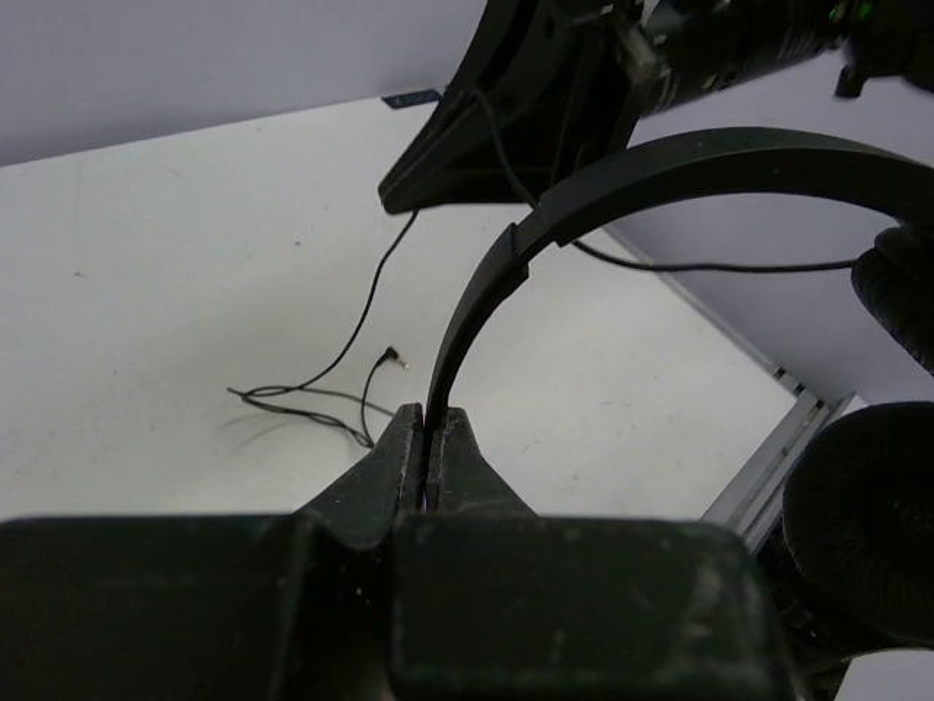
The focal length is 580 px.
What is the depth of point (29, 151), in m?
0.59
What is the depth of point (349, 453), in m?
0.49
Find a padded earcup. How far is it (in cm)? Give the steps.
Position in the image: (861, 482)
Endpoints: (858, 412), (858, 619)
Size in the image = 619 - 412 = 207 px
Actual size ~ 5.9 cm
Depth = focal length * actual size / size in the image = 580 * 5.9 / 207 = 16.5 cm
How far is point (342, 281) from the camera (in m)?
0.61
